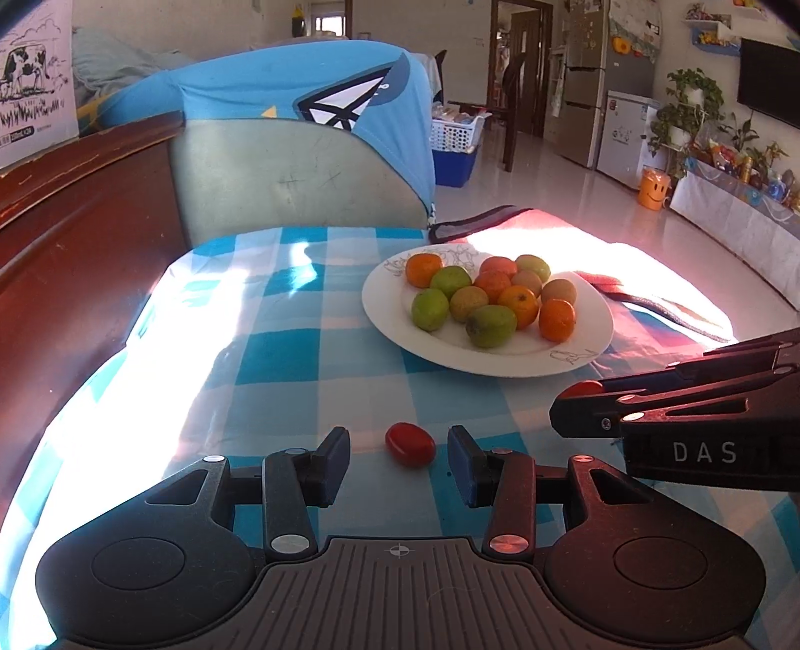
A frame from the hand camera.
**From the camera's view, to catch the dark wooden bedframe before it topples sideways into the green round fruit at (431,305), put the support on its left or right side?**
right

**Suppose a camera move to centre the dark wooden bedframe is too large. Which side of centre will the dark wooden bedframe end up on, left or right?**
right

